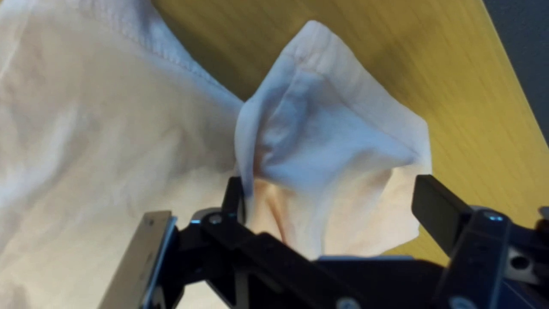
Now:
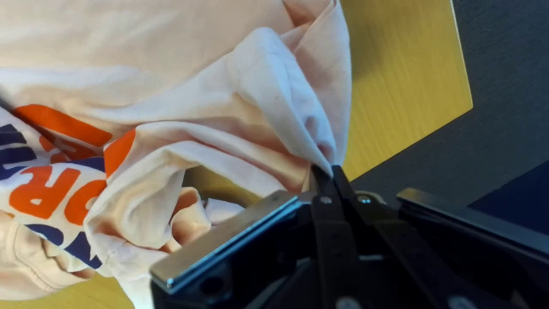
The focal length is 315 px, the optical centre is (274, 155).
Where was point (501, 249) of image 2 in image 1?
on the gripper
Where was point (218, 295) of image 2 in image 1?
on the gripper
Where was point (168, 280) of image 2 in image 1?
on the gripper
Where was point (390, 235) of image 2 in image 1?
on the gripper
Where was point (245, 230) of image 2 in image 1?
on the gripper
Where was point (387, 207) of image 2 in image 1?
on the gripper
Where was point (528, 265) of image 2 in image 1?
on the gripper
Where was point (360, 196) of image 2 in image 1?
on the gripper
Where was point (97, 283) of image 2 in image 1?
out of view
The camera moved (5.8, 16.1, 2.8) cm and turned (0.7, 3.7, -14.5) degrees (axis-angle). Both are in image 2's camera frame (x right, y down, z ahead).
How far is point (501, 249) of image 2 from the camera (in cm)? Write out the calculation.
Match in image 1: it moves with the camera, so can't triangulate
Depth ≈ 9.8 cm
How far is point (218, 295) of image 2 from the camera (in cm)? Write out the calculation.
Match in image 1: it moves with the camera, so can't triangulate
Depth ≈ 8.8 cm
